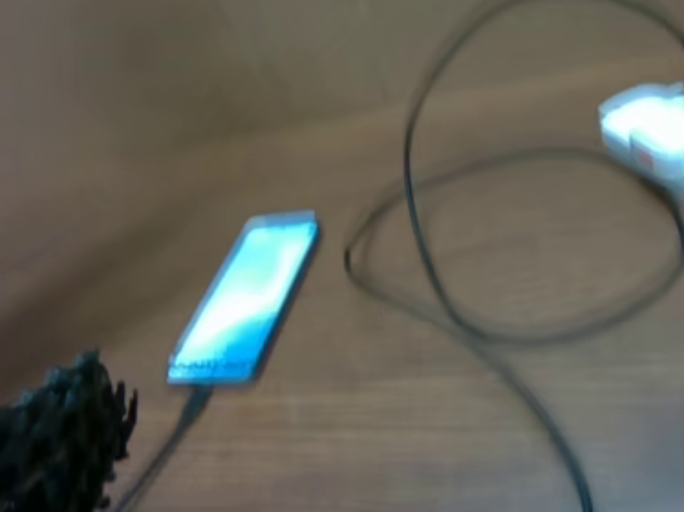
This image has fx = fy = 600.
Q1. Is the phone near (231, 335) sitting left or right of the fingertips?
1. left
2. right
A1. 1.

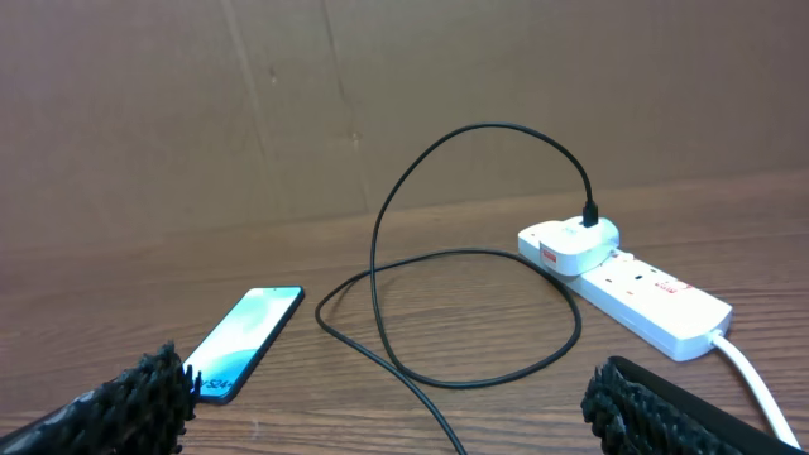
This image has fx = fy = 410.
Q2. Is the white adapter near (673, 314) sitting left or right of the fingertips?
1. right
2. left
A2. 1.

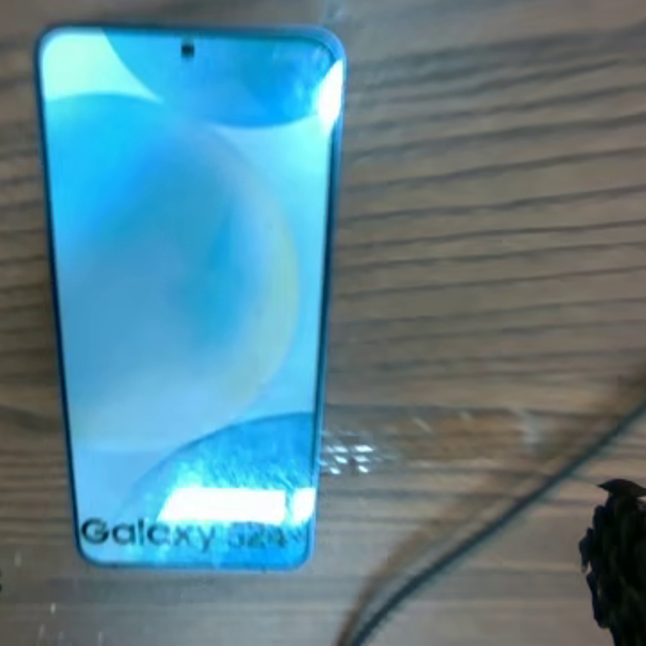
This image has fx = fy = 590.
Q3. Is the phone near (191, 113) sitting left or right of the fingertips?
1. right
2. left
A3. 2.

